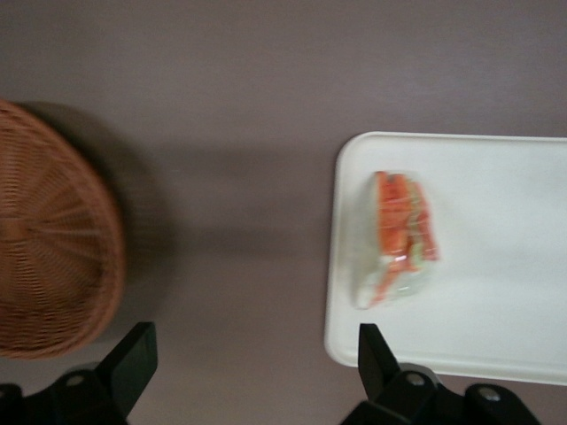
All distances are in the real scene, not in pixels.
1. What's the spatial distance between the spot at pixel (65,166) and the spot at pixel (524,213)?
0.468 meters.
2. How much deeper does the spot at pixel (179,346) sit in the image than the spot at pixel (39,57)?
0.070 meters.
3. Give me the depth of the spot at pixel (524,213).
0.334 meters.
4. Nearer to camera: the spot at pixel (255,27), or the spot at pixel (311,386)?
The spot at pixel (255,27).
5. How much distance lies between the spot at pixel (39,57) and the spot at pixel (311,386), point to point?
0.468 meters.
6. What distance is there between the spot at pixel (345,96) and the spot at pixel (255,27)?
0.106 meters.
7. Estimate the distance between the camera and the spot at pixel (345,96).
0.327 meters.
